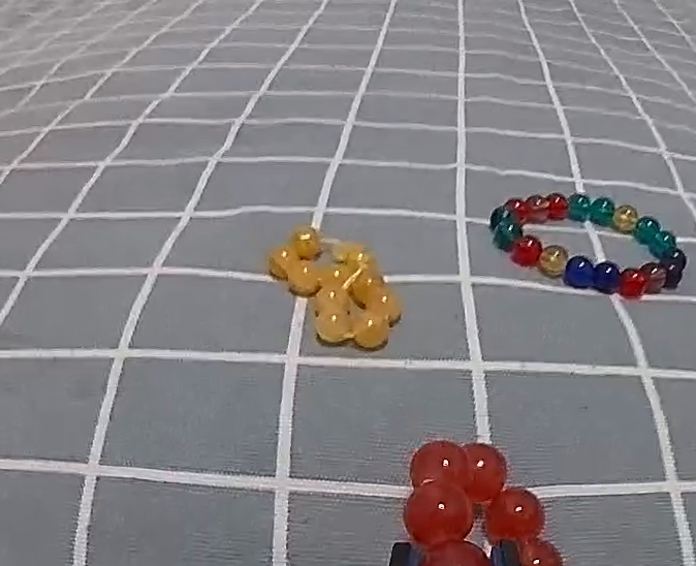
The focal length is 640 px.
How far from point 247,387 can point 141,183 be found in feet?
0.40

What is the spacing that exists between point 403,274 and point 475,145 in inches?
3.92

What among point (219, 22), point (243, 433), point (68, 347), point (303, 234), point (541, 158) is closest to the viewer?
point (243, 433)

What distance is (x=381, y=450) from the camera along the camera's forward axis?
5.98 inches

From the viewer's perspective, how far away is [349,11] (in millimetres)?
431

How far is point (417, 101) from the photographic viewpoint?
1.005ft

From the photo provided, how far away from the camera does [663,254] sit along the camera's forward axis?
21.2 centimetres

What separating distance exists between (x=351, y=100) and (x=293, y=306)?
0.502 ft

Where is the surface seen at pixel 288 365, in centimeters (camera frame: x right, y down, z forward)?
(-1.6, 2.2, 17.1)

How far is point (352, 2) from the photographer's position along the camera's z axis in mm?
449

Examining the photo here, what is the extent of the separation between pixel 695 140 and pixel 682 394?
193mm

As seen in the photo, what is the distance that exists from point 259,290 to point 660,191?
6.90 inches

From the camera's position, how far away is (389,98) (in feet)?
1.01

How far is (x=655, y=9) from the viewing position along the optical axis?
0.52m

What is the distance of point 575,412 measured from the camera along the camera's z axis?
0.16 m

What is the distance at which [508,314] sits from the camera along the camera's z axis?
0.19 m

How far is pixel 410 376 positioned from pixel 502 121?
0.17 metres

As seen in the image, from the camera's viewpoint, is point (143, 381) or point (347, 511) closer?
point (347, 511)

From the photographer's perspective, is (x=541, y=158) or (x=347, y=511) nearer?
(x=347, y=511)

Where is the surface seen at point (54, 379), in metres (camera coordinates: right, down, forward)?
(-0.086, 0.024, 0.170)

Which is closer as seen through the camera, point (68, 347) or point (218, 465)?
point (218, 465)

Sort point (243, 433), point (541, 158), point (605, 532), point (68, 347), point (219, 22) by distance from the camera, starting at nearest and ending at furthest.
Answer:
1. point (605, 532)
2. point (243, 433)
3. point (68, 347)
4. point (541, 158)
5. point (219, 22)

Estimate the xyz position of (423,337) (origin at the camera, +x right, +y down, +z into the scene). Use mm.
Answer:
(21, 15, 179)
